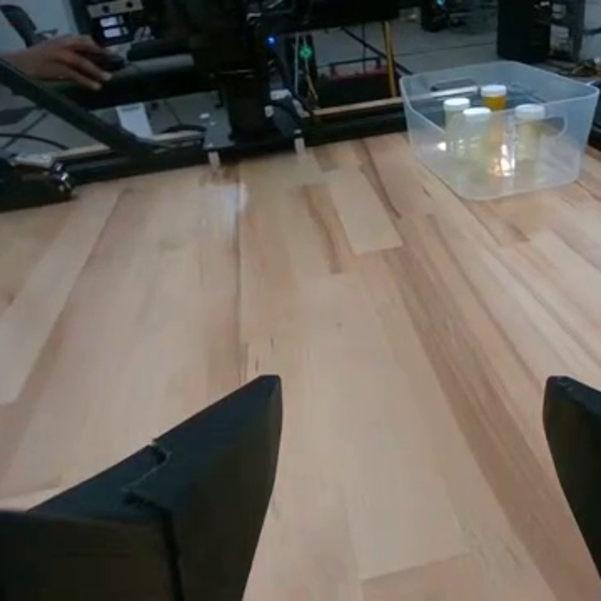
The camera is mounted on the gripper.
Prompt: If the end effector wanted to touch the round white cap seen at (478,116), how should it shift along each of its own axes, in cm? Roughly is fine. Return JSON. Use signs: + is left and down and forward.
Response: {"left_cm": -8, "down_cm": -4, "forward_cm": 39}

